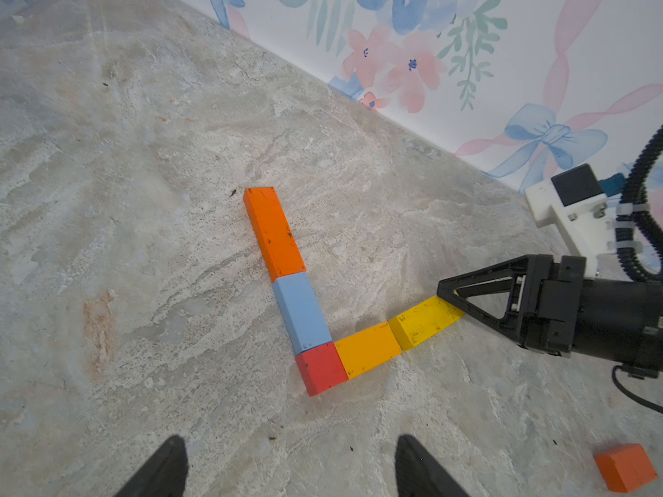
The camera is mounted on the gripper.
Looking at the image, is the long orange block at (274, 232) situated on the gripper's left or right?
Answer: left
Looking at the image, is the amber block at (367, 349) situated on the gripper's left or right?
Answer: right
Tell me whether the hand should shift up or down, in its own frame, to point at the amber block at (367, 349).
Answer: down
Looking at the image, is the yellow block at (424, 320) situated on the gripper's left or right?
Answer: right
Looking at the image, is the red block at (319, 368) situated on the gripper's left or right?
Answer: right
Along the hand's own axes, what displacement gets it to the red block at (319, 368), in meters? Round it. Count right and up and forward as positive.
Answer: (0.02, -0.07, 0.11)
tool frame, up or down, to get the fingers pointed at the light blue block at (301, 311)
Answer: down
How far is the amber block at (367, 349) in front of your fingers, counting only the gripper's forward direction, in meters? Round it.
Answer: 0.14
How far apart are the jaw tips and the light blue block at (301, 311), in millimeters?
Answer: 151
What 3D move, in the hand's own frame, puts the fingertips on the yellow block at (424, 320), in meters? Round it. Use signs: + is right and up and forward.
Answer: (0.12, -0.08, 0.18)
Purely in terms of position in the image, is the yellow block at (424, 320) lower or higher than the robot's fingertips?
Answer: higher
